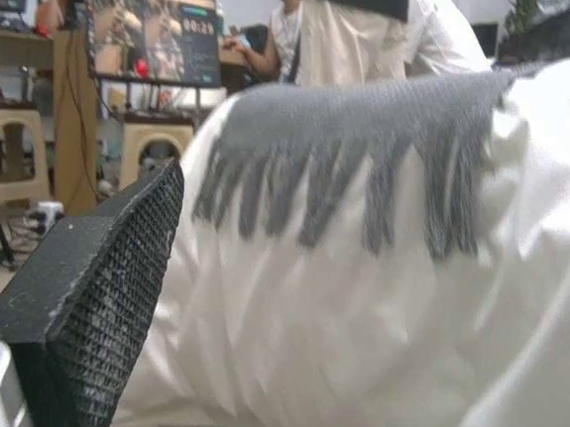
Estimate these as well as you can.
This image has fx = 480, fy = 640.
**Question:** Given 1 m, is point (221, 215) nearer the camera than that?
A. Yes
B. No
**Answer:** A

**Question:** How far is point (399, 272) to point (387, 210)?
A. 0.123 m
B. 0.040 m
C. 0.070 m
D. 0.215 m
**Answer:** B

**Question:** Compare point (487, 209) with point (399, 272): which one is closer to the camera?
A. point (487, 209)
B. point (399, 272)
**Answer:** A

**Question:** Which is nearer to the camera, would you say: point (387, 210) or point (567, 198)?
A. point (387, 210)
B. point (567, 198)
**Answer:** B

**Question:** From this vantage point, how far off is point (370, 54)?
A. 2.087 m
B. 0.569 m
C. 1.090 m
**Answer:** C

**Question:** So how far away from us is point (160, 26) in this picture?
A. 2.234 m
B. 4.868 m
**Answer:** A

